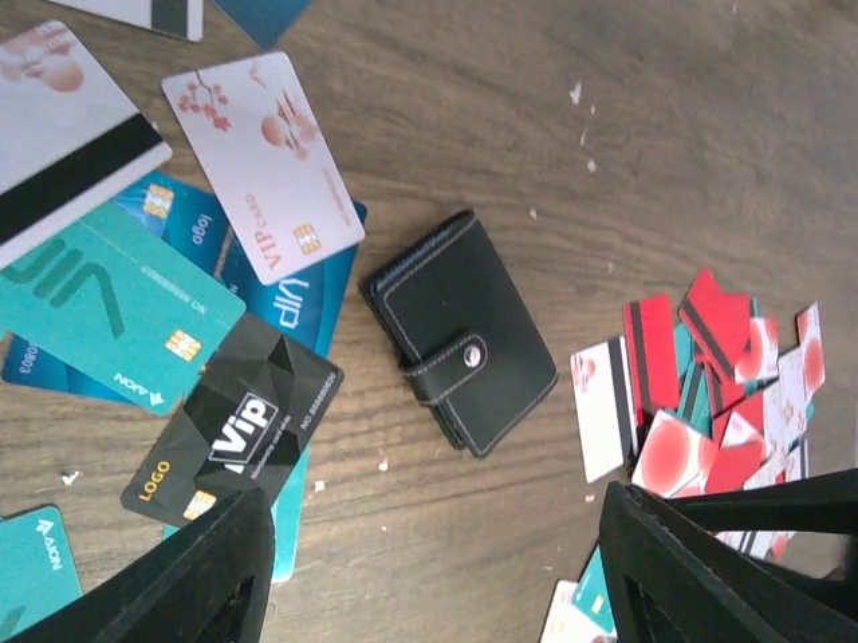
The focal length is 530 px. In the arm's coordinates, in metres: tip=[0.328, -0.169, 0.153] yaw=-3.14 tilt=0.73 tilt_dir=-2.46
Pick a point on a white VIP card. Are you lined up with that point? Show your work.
White VIP card: pixel (262, 161)
Going straight down, the gripper lands at: (236, 412)
Offset right in the picture ≈ 0.011 m
Offset up in the picture ≈ 0.103 m
Picture right, in the arm's axes = (cos(yaw), sin(yaw)) = (cos(-3.14), sin(-3.14)) = (-1.000, -0.002)
Picture up, in the arm's axes = (-sin(yaw), cos(yaw)) = (0.002, -1.000)
Move = offset right · picture right + offset up · picture up = 0.011 · (-1.000, -0.002) + 0.103 · (0.002, -1.000) = (-0.011, -0.103) m
Goal = tip + move = (0.328, -0.169) + (-0.011, -0.103) = (0.317, -0.272) m
Length of the move = √((-0.011)² + (-0.103)²) = 0.104 m
Lined up (within 0.02 m)? 0.104 ≥ 0.02, so no
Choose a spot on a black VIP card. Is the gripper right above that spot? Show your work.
Black VIP card: pixel (235, 422)
Going straight down, the gripper lands at: (236, 412)
Offset right in the picture ≈ 0.000 m
Offset up in the picture ≈ -0.004 m
Picture right, in the arm's axes = (cos(yaw), sin(yaw)) = (cos(-3.14), sin(-3.14)) = (-1.000, -0.002)
Picture up, in the arm's axes = (-sin(yaw), cos(yaw)) = (0.002, -1.000)
Move = offset right · picture right + offset up · picture up = 0.000 · (-1.000, -0.002) + (-0.004) · (0.002, -1.000) = (0.000, 0.004) m
Goal = tip + move = (0.328, -0.169) + (0.000, 0.004) = (0.328, -0.165) m
Length of the move = √(0.000² + 0.004²) = 0.004 m
Lined up (within 0.02 m)? 0.004 < 0.02, so yes
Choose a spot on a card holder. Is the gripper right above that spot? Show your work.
Card holder: pixel (463, 328)
Going straight down, the gripper lands at: (236, 412)
Offset right in the picture ≈ 0.101 m
Offset up in the picture ≈ 0.033 m
Picture right, in the arm's axes = (cos(yaw), sin(yaw)) = (cos(-3.14), sin(-3.14)) = (-1.000, -0.002)
Picture up, in the arm's axes = (-sin(yaw), cos(yaw)) = (0.002, -1.000)
Move = offset right · picture right + offset up · picture up = 0.101 · (-1.000, -0.002) + 0.033 · (0.002, -1.000) = (-0.101, -0.033) m
Goal = tip + move = (0.328, -0.169) + (-0.101, -0.033) = (0.227, -0.202) m
Length of the move = √((-0.101)² + (-0.033)²) = 0.106 m
Lined up (within 0.02 m)? 0.106 ≥ 0.02, so no
